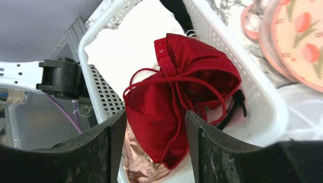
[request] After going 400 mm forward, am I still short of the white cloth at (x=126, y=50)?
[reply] no
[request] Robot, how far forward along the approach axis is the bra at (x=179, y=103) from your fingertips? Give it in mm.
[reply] 44 mm
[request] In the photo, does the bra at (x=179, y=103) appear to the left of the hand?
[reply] no
